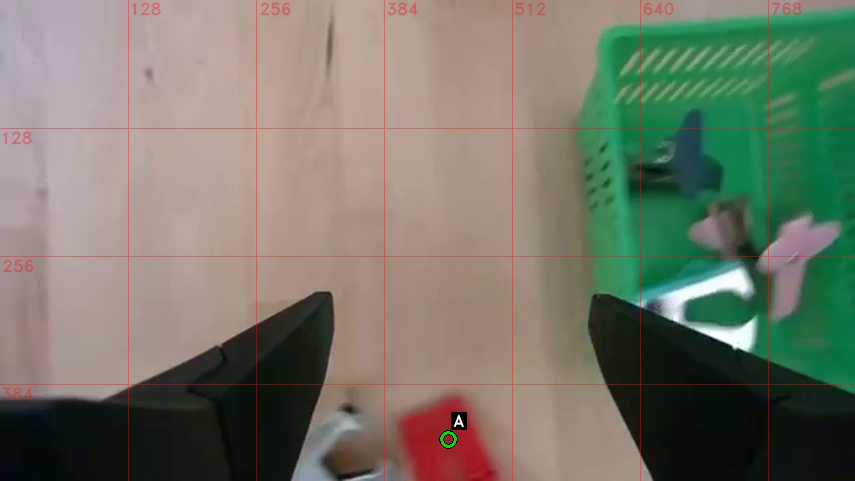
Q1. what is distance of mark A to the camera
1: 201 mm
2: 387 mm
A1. 1

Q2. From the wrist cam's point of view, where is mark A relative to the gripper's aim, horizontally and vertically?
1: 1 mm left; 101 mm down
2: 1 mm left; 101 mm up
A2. 1

